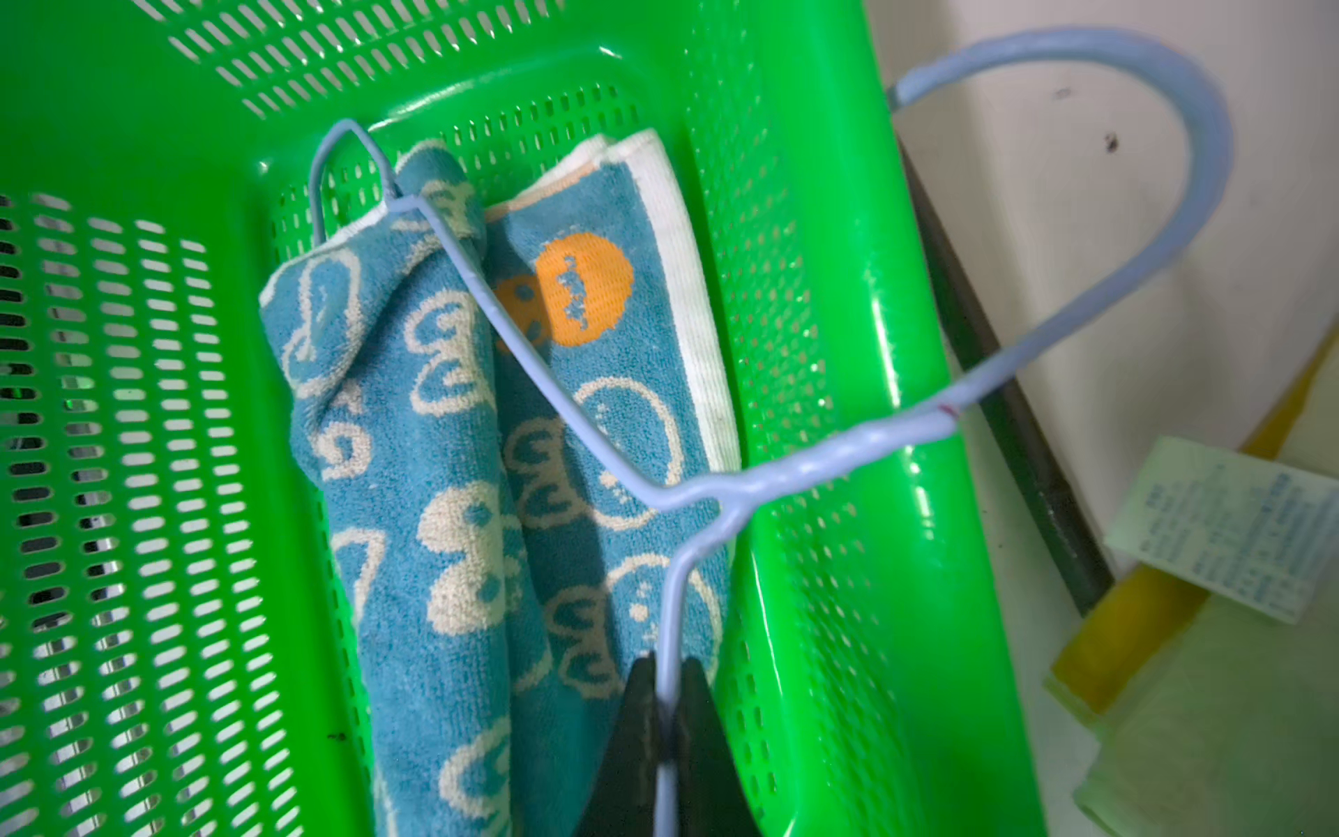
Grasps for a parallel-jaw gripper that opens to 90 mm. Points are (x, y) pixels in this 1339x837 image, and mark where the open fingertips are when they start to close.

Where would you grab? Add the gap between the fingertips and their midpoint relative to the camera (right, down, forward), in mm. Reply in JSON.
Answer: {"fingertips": [[995, 297], [1064, 380]], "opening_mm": 34, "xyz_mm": [123, -24, 159]}

